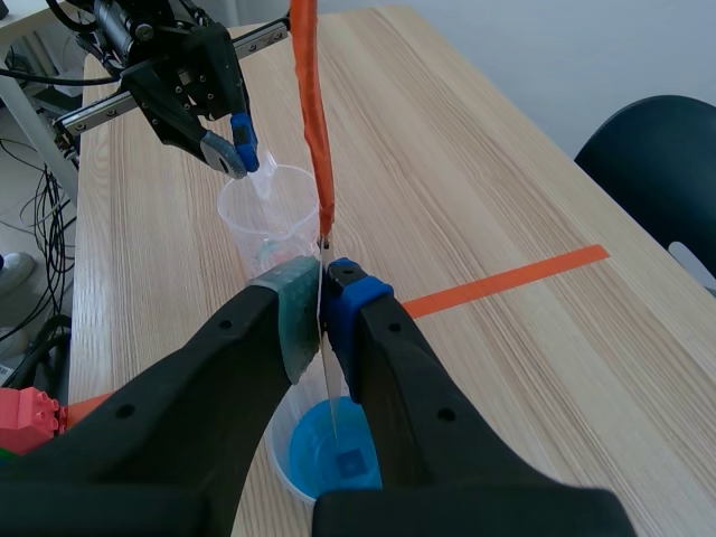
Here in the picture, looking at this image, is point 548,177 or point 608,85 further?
point 608,85

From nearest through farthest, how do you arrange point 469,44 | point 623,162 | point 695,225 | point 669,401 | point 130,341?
point 669,401 < point 130,341 < point 695,225 < point 623,162 < point 469,44

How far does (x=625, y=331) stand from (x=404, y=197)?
0.268 meters

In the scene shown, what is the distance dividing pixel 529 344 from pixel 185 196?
41.4 cm

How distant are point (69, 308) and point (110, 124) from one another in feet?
2.658

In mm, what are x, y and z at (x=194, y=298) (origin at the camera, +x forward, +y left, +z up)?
(430, 168, -31)

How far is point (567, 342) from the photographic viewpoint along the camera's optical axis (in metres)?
0.399

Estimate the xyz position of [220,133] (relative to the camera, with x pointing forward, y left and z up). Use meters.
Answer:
(0.594, 0.196, 0.181)

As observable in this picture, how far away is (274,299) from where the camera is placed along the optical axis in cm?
9.9

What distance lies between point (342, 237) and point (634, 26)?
2.412 feet

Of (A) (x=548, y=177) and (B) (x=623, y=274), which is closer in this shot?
(B) (x=623, y=274)

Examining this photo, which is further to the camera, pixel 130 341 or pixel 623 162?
pixel 623 162

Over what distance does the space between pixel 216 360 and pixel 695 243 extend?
1.964 feet

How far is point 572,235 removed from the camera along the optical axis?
1.574ft

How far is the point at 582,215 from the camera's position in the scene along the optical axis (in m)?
0.498

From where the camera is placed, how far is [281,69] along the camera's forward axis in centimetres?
70.1

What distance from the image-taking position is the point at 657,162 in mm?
531

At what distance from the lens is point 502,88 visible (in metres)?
1.002

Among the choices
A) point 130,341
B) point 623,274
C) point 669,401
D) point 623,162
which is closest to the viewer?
point 669,401

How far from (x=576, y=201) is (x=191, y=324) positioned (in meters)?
0.445

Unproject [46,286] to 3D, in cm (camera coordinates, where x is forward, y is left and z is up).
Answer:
(129.1, 95.3, -6.2)

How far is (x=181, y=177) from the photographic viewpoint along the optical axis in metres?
0.541

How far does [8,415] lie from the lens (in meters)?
0.316
